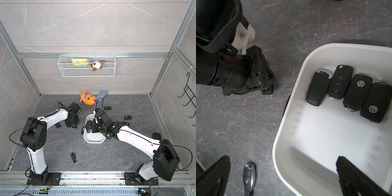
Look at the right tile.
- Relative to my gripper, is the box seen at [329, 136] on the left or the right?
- right
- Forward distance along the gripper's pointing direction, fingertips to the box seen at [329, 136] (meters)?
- about 0.107 m
